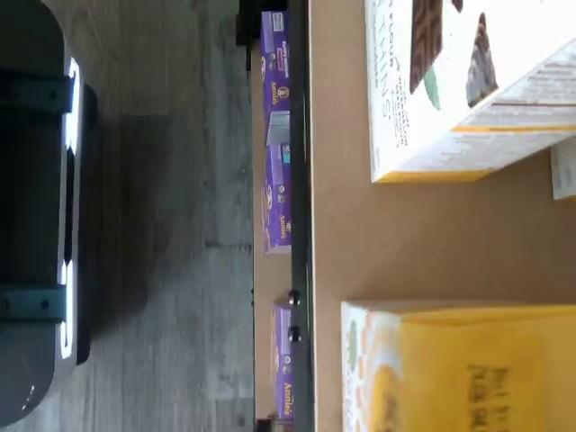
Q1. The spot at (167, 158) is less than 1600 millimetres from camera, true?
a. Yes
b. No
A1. a

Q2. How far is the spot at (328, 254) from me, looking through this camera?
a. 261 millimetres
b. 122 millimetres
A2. a

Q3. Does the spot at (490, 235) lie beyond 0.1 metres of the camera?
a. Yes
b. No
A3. a

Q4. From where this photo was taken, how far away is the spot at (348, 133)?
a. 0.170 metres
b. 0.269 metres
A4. b

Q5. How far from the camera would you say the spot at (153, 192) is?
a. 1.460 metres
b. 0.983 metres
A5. b

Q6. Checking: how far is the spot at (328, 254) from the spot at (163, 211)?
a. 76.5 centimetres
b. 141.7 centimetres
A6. a

